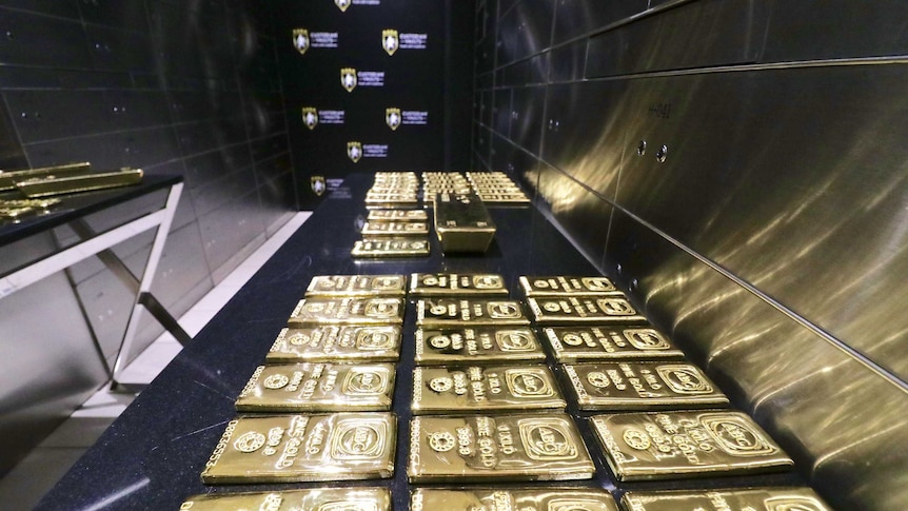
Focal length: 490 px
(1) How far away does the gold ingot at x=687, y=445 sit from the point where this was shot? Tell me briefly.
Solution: Looks like 28.6 centimeters.
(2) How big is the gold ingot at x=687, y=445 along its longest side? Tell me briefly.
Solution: Roughly 11.3 centimeters at its longest.
